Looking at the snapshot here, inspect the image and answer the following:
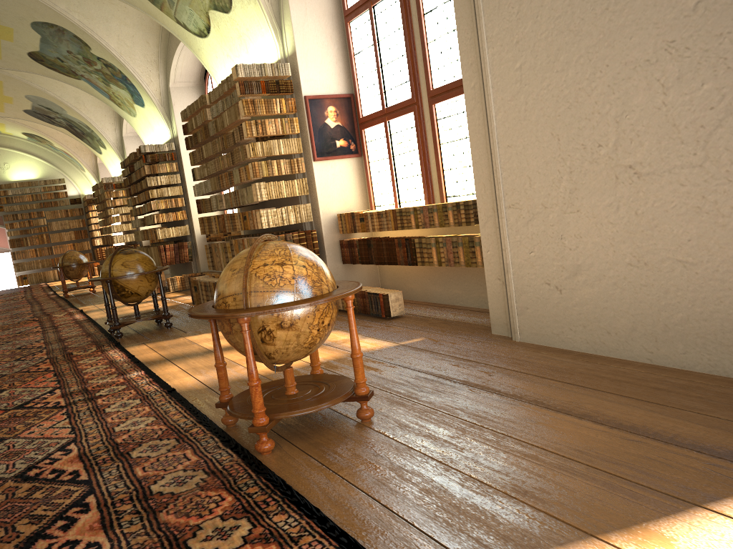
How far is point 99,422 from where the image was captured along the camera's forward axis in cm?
548

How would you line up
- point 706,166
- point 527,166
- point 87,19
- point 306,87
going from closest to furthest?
point 706,166 < point 527,166 < point 306,87 < point 87,19

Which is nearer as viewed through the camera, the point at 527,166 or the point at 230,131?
the point at 527,166

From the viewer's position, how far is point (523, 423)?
415 centimetres

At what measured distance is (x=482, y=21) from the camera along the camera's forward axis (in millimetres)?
5924

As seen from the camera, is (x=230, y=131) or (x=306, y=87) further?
(x=230, y=131)

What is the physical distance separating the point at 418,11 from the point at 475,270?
3.45m

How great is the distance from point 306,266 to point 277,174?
552 cm

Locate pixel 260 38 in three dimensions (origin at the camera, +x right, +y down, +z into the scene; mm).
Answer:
(-1711, -4039, 10284)

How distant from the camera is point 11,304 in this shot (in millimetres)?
19585

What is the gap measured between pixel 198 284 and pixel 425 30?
6498 millimetres

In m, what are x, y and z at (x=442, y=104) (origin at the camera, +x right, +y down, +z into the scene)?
(0.99, -2.37, 8.25)

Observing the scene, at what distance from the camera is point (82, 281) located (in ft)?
89.4

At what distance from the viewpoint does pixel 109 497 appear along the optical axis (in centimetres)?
383

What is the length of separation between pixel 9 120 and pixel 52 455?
26832 millimetres

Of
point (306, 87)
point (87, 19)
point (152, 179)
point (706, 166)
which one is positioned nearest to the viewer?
point (706, 166)

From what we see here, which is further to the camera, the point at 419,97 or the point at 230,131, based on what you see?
the point at 230,131

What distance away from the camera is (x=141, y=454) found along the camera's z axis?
4519 mm

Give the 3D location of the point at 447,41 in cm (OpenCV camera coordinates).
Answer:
(102, -307, 794)

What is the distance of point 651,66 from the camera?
4.55m

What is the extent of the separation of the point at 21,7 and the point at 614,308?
15.0 meters

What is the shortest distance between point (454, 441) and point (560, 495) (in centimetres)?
97

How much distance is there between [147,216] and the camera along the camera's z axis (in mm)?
17469
